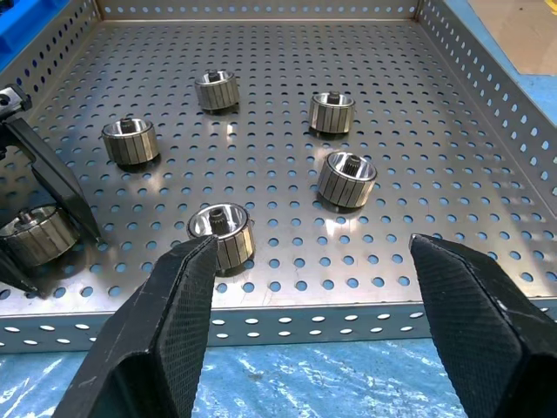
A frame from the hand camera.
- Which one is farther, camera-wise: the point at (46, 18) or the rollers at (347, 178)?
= point at (46, 18)
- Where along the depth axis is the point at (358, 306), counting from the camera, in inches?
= 5.9
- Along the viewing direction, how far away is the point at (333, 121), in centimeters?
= 26.5
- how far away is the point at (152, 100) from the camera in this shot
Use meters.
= 0.308
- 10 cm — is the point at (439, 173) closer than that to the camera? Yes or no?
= No.
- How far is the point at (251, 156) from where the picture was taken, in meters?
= 0.264
